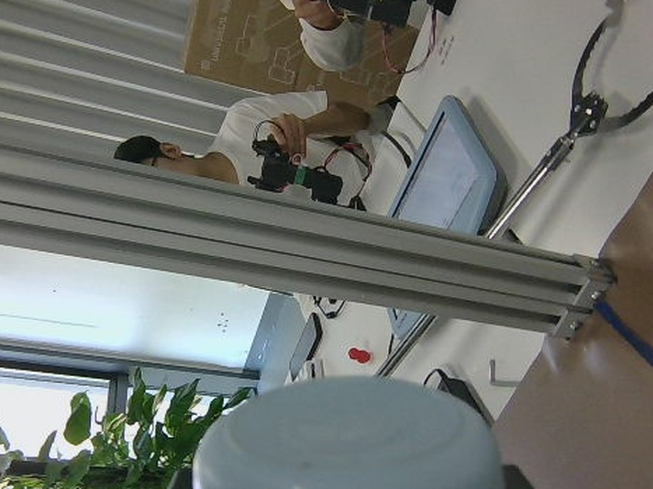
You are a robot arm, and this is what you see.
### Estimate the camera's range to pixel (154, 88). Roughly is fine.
Around 128 inches.

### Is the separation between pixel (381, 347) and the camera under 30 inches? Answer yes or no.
No.

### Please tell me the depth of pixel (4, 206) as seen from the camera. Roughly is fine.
Around 15 inches.

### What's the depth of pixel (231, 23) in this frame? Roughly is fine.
Around 107 inches.

